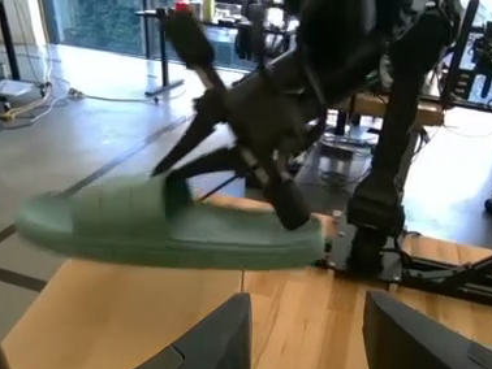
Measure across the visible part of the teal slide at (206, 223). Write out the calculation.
Physical size ~ 25.5 cm
Edge pixels: (18, 211), (320, 231)
Size in pixels = sqrt((320 - 18)**2 + (231 - 211)**2) = 303 px
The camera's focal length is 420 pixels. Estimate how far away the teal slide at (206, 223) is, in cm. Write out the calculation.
Distance = focal length * physical size / size in pixels = 420 * 25.5 / 303 = 35.3 cm
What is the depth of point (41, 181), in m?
2.812
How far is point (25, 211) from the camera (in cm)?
34.8
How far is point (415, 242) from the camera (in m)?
0.862
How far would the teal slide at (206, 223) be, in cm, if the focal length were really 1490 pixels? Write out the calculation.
Distance = focal length * physical size / size in pixels = 1490 * 25.5 / 303 = 125.4 cm
